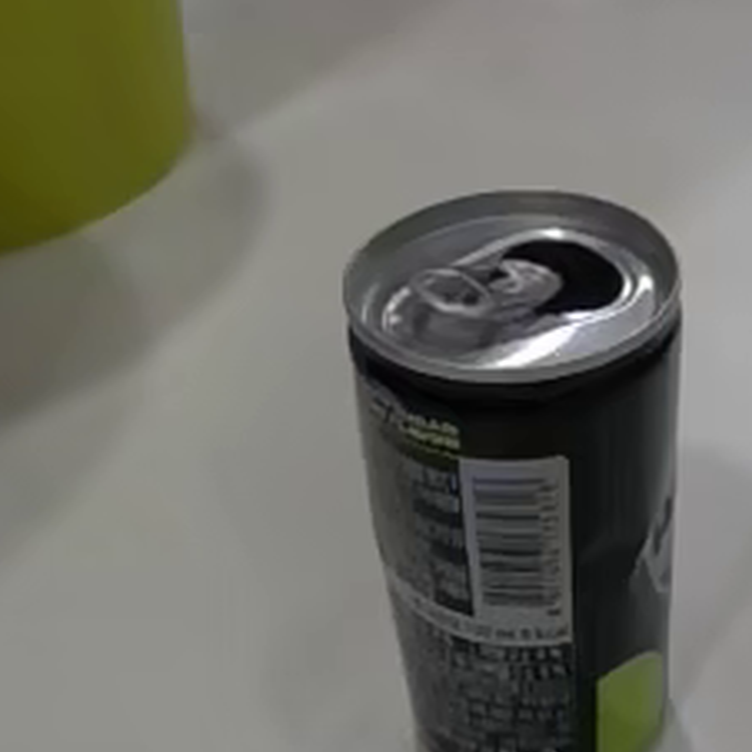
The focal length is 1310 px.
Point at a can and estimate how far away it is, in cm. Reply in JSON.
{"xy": [520, 400], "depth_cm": 18.7}
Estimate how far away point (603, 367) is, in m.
0.187
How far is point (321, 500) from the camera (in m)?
0.322
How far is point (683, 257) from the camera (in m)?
0.396
